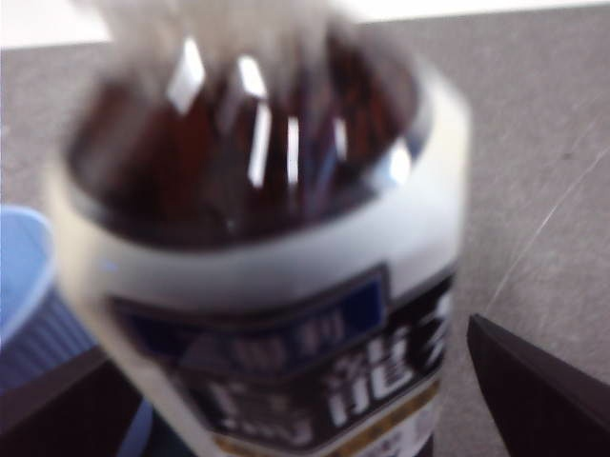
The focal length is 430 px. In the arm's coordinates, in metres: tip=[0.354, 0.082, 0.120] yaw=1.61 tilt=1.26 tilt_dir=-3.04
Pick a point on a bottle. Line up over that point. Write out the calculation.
Bottle: at (270, 299)
Going straight down, the gripper lands at: (316, 330)
Error right in the image ≈ -0.005 m
Error up in the image ≈ -0.016 m (as if seen from straight overhead; perspective puts the point's pixel above the landing spot)
Image right, in the arm's axes = (cos(yaw), sin(yaw)) = (cos(1.61), sin(1.61)) = (-0.039, 0.999)
Image up, in the arm's axes = (-sin(yaw), cos(yaw)) = (-0.999, -0.039)
Move = error right × image right + error up × image up = -0.005 × (-0.039, 0.999) + (-0.016) × (-0.999, -0.039) = (0.016, -0.004) m
Goal = tip + move = (0.354, 0.082) + (0.016, -0.004) = (0.370, 0.078) m
Length of the move = √(0.016² + (-0.004)²) = 0.016 m
Lined up already (within 0.02 m)? 0.016 < 0.02, so yes
